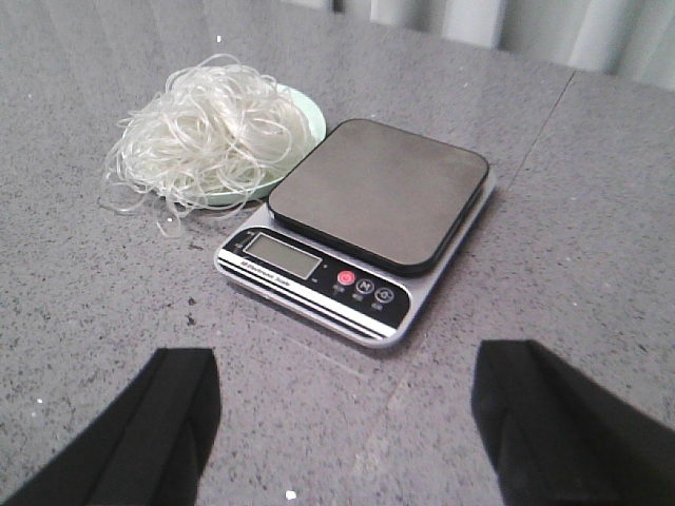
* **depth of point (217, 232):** 42.1cm
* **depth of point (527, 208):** 44.0cm
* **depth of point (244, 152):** 42.0cm
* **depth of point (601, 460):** 7.5cm
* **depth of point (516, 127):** 52.6cm
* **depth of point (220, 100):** 42.5cm
